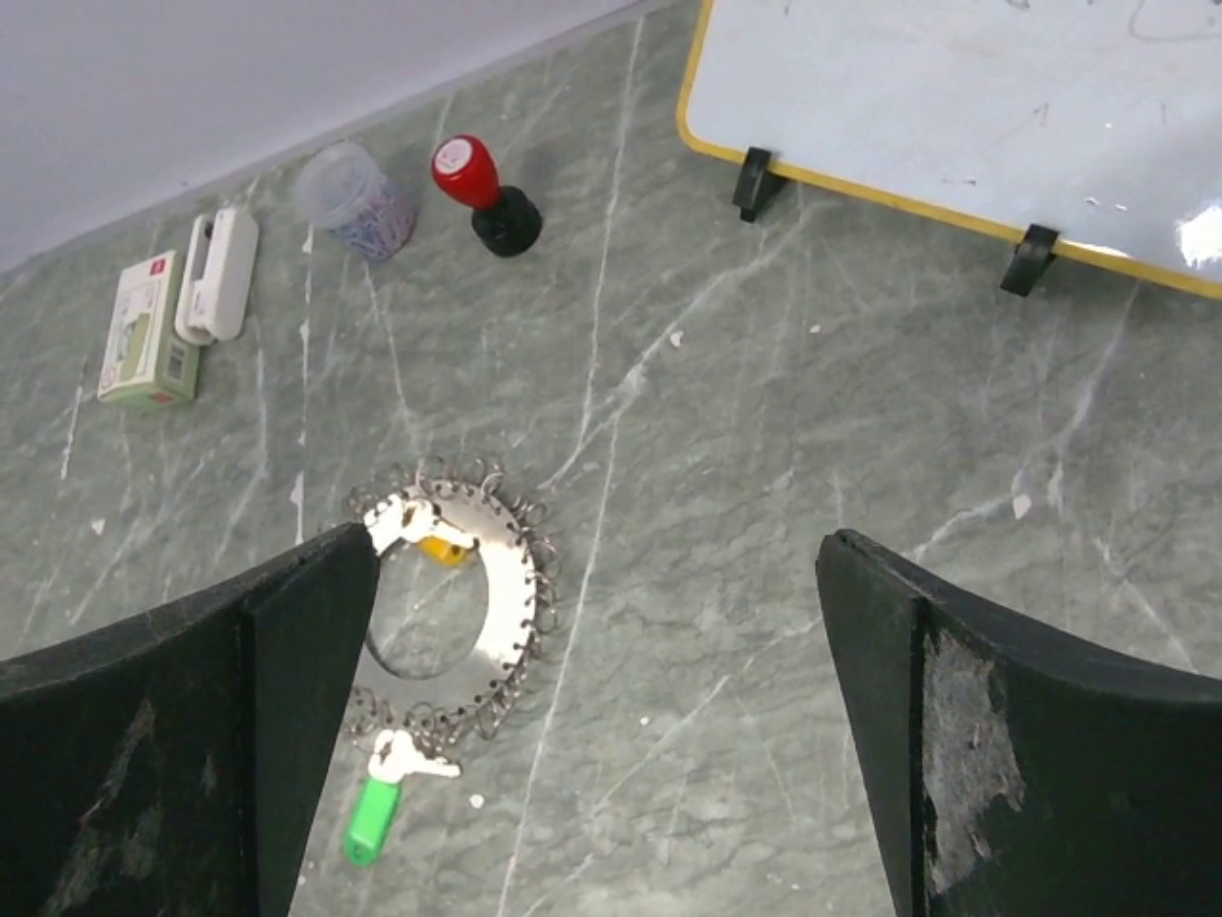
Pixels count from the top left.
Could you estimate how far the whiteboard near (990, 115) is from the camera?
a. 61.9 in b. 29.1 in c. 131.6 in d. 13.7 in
d
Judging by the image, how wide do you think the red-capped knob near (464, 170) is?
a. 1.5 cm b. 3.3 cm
b
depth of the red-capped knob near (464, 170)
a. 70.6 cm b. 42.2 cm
b
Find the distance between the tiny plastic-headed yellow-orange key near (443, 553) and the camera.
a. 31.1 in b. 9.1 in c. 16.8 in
c
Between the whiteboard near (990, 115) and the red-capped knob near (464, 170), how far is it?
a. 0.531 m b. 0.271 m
b
